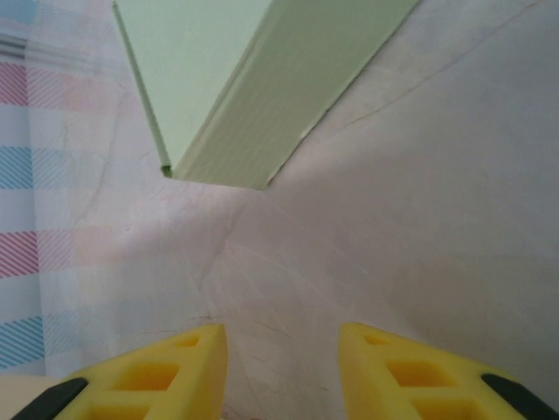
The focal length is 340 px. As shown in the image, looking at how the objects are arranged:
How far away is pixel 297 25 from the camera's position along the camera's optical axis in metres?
0.08

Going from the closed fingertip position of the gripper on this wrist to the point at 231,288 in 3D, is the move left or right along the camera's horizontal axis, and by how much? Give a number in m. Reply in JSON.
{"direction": "left", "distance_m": 0.023}

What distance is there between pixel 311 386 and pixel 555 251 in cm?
9.3

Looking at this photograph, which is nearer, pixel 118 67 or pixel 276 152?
pixel 276 152

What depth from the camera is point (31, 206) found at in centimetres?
70.5

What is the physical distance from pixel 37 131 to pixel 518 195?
69.3 cm

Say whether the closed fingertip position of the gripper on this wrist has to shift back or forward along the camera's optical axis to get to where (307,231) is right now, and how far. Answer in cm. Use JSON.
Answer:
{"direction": "forward", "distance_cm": 3.6}

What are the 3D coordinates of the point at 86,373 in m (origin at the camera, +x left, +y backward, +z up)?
(0.037, -0.066, -0.031)

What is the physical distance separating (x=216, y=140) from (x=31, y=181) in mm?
776

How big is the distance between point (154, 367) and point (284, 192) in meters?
0.08

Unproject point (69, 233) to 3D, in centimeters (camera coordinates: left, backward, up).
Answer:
(26.2, -43.4, -2.8)

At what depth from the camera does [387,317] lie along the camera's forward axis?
0.344ft

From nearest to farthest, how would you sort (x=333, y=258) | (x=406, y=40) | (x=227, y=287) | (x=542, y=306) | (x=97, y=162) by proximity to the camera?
(x=542, y=306)
(x=406, y=40)
(x=333, y=258)
(x=227, y=287)
(x=97, y=162)

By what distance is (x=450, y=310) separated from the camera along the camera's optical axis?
9.1 cm

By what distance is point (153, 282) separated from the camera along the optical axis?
0.24 m

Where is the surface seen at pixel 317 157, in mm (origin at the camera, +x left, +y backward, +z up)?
(-15, -123, 19)

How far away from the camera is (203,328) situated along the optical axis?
8.6 cm

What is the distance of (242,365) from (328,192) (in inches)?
3.83

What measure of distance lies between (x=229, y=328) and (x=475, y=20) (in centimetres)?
15.4

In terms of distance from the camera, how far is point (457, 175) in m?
0.09

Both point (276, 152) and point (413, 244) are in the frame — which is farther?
point (276, 152)

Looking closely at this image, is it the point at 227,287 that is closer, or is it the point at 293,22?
the point at 293,22

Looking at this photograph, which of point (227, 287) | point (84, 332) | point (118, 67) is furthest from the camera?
point (84, 332)

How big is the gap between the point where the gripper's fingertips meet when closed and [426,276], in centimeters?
4.4

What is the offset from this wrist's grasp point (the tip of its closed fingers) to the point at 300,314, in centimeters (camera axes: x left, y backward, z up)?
(-0.8, -4.0, -0.5)

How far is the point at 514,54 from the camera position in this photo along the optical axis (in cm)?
7.8

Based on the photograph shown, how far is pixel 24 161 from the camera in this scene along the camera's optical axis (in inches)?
27.65
